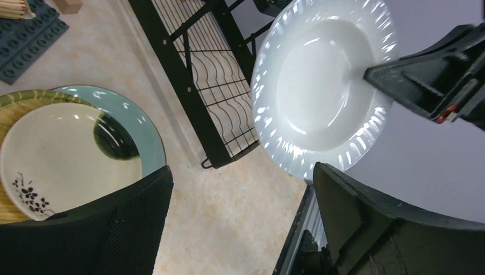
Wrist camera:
Prompt: Would you be wrong to say the white round plate @ 320,111 is in neither the centre nor the right of the picture?
1: yes 2: no
Response: 1

Prompt: To centre the white round plate @ 320,111 in a zoomed-in view, which direction should the image itself be dragged, left or right?
1: right 2: left
Response: 2

